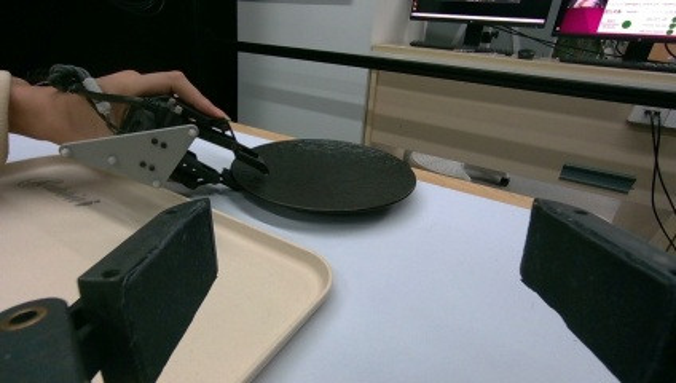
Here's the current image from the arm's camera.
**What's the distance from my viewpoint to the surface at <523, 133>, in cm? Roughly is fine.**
Approximately 123 cm.

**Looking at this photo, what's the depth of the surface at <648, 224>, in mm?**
Maybe 1145 mm.

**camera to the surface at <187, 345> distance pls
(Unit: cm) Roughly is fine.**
Looks like 19 cm.

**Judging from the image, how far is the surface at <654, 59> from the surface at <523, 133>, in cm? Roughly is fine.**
62 cm

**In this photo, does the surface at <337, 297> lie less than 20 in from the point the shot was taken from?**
Yes

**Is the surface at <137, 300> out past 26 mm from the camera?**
Yes

